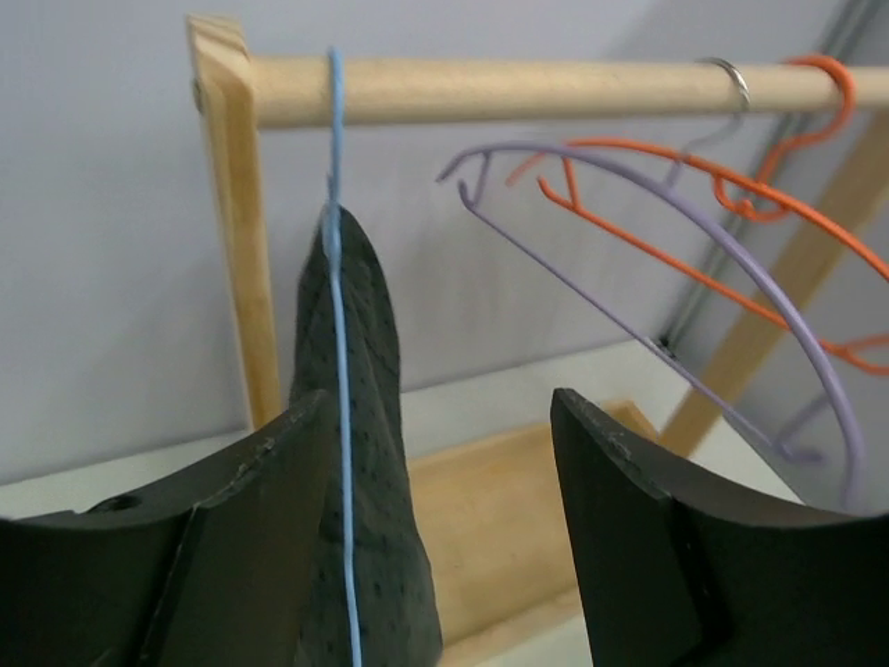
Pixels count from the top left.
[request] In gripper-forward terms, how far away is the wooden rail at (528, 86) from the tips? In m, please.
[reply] About 0.166 m.
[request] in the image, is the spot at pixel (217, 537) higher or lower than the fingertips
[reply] In the image, the spot at pixel (217, 537) appears lower than the fingertips.
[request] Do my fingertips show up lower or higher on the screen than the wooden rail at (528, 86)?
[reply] In the 2D image, the fingertips appear lower than the wooden rail at (528, 86).
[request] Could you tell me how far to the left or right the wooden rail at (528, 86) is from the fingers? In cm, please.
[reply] About 4.1 cm right, I think.
